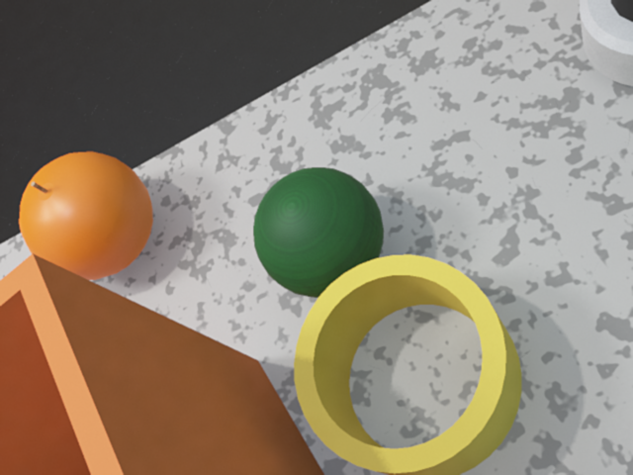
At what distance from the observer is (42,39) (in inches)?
62.56

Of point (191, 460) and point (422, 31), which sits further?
point (422, 31)

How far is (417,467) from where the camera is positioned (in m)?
0.285

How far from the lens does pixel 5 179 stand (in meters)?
1.461

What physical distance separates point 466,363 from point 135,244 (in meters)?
0.201

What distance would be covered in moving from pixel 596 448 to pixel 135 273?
0.279 metres

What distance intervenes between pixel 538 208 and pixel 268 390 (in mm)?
166

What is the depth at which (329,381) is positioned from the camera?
335 mm

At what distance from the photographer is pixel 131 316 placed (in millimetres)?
277

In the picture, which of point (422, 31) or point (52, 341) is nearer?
point (52, 341)

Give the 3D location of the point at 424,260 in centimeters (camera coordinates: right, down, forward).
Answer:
(4.9, 1.0, 31.7)

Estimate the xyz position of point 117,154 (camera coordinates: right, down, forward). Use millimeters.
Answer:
(-385, -159, 1360)

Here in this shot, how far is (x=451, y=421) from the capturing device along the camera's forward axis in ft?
1.095

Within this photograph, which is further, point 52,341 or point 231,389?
point 231,389

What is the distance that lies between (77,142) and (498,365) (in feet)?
4.203

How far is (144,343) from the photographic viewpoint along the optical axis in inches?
10.62

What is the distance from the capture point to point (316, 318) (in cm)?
32.7
